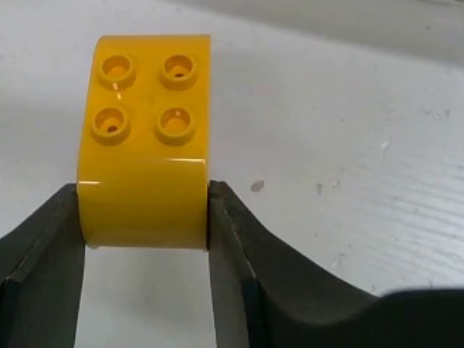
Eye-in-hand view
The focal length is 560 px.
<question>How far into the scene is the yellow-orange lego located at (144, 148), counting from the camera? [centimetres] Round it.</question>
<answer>Around 14 cm</answer>
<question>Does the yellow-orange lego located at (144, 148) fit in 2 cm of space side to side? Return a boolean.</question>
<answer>False</answer>
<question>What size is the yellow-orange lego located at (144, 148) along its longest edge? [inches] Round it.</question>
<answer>Around 2 in</answer>
